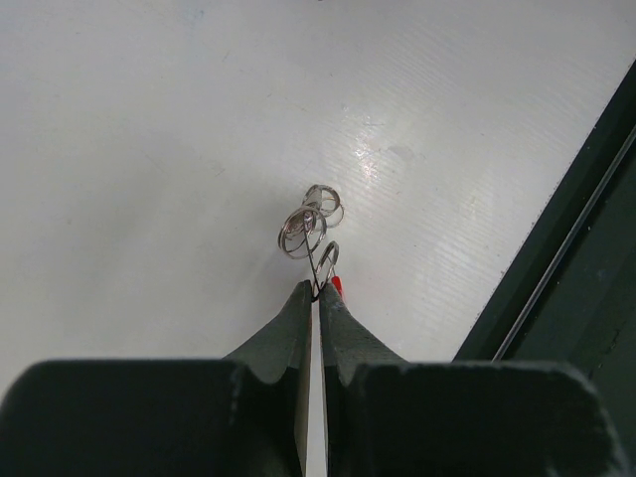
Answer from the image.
how far away is pixel (62, 49) from the camera in this shot Answer: 28.3 cm
Distance of pixel (589, 175) from the lens? Answer: 30.2 cm
Is pixel (73, 91) at less than 10 cm from the camera? Answer: No
Please tell me the depth of pixel (314, 233) as seen from the camera. Answer: 29.4 cm
Estimate the real-world distance between pixel (73, 91) and pixel (9, 201). Answer: 9.4 cm
